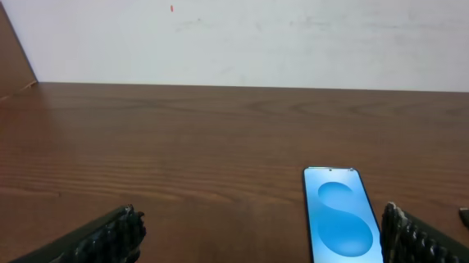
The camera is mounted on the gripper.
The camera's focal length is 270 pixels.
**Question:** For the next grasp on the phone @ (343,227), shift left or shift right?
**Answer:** right

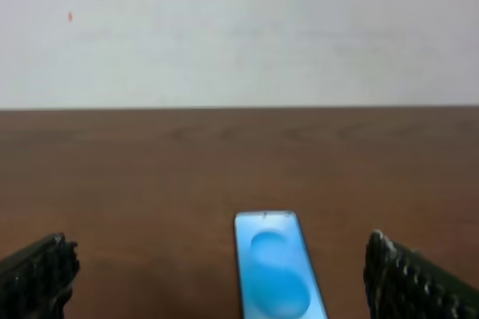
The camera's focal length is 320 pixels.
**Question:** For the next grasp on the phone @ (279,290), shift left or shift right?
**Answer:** right

